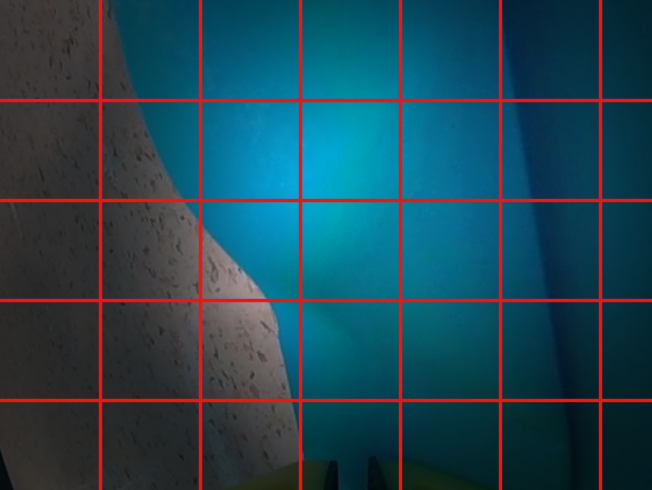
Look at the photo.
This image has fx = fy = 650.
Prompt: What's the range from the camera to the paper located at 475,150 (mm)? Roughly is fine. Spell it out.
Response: Sixty-six millimetres

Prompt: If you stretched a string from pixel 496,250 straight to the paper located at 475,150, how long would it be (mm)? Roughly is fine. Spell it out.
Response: Eleven millimetres

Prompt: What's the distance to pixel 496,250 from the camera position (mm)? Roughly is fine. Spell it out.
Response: Sixty-seven millimetres

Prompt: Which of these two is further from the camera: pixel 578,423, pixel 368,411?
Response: Pixel 368,411

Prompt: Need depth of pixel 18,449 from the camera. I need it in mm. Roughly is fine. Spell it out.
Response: Four hundred forty millimetres

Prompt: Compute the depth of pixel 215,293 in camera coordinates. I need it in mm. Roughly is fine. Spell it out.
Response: One hundred twenty-nine millimetres

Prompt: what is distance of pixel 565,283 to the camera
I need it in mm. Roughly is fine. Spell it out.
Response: Sixty-two millimetres

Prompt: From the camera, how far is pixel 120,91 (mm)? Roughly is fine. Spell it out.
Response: One hundred forty-one millimetres

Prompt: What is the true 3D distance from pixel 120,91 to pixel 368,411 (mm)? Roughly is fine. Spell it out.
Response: Ninety-two millimetres

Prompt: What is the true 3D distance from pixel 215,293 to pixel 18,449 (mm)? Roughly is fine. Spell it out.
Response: Three hundred eighty-five millimetres

